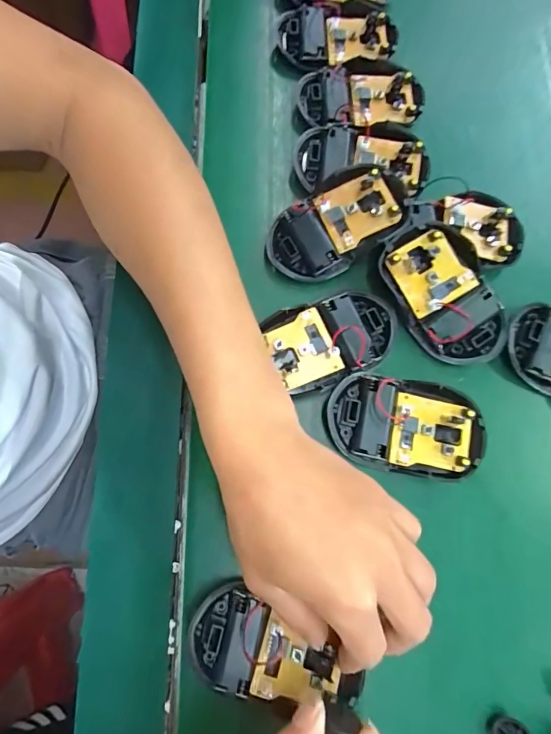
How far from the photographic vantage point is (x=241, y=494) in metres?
0.199

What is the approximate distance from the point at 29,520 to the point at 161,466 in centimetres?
24.2

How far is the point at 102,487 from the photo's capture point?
10.05 inches

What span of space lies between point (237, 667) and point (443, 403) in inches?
7.76

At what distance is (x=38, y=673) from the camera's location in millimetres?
810

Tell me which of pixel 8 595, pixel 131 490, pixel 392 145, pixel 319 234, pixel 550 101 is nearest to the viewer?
pixel 131 490

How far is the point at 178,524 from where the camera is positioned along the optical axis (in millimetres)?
262

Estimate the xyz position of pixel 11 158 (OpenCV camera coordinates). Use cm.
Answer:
(-57.8, -45.6, 84.5)

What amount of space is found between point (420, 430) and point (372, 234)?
13.2 centimetres

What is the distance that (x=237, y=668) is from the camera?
23.8 cm

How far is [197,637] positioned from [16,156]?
1.007 meters

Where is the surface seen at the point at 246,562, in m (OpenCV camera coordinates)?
(-0.016, 0.094, 0.209)

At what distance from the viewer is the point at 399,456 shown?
10.89 inches

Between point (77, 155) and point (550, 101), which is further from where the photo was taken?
point (550, 101)

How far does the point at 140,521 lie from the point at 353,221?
0.239 meters

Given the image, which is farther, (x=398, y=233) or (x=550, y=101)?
(x=550, y=101)

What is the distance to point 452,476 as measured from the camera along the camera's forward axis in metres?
0.277

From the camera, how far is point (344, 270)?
296 mm

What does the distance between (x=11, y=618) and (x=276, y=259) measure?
0.976 metres

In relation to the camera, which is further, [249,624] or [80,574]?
[80,574]

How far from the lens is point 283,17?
0.342m

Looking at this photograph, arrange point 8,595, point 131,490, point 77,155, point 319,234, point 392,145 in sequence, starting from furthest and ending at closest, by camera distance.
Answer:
1. point 8,595
2. point 392,145
3. point 319,234
4. point 131,490
5. point 77,155

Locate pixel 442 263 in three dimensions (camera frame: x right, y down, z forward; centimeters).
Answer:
(10.7, -6.8, 28.7)
